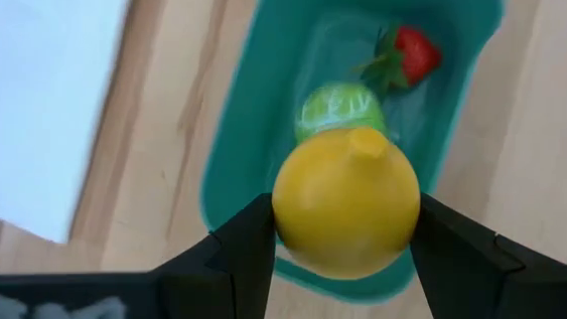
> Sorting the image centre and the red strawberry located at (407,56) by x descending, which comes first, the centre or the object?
the object
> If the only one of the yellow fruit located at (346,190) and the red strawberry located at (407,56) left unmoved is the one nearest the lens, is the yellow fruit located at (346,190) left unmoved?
yes
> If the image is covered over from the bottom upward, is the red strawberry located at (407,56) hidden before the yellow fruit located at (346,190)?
no
